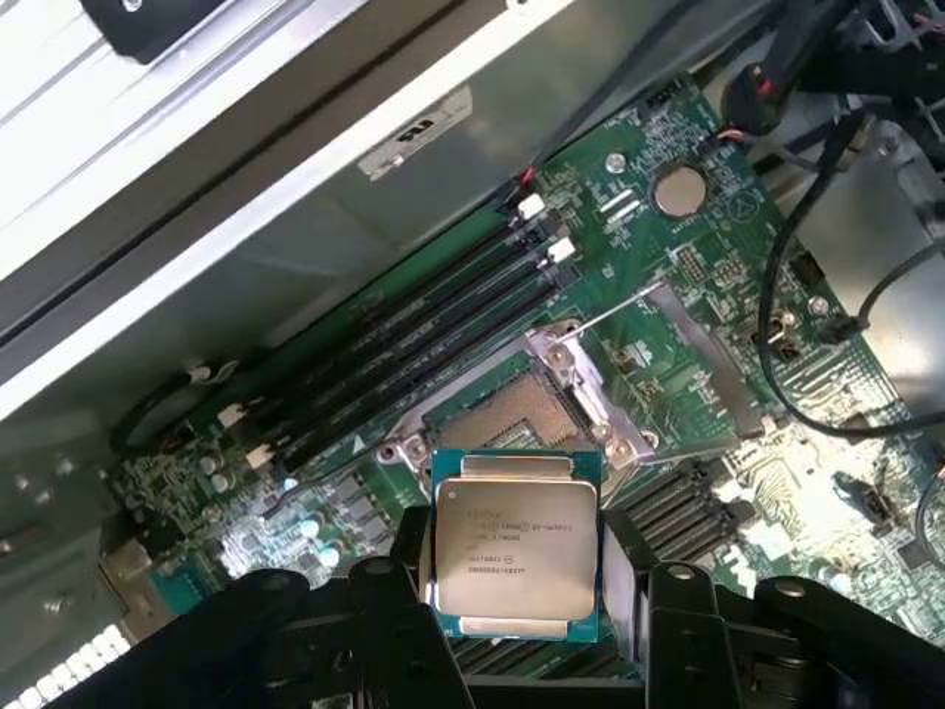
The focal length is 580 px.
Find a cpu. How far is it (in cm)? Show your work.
Location: (513, 541)
Edges: (511, 638), (516, 450)
Span in the image = √((516 - 511)² + (638 - 450)²) = 188 px
True span ≈ 4.5 cm
Depth = focal length · true span / span in the image = 580 · 4.5 / 188 = 13.9 cm
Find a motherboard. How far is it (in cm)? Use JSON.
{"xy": [709, 251], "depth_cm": 24.0}
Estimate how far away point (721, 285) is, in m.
0.241
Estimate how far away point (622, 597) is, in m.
0.120
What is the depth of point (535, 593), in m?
0.137
